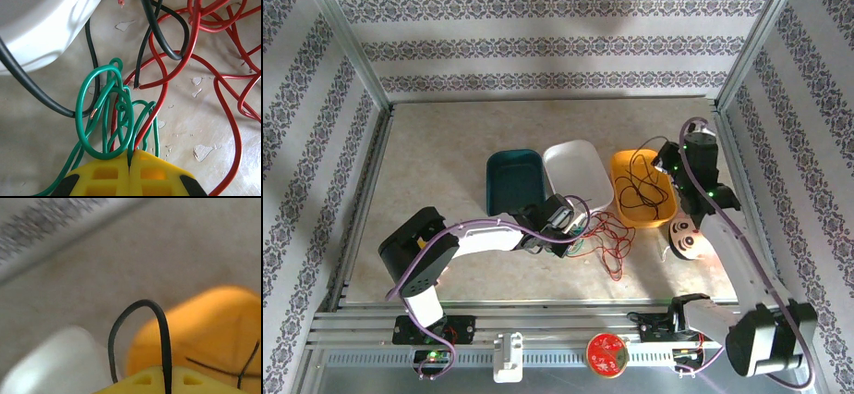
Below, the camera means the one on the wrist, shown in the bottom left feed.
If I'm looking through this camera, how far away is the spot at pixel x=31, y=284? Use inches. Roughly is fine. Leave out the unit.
23
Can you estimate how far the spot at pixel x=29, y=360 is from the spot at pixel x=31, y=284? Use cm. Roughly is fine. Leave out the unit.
23
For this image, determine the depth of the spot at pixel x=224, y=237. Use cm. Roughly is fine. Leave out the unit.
39
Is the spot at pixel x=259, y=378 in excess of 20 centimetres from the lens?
yes
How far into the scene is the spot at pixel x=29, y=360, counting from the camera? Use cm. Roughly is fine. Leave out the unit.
40
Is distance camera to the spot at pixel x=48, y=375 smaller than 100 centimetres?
yes
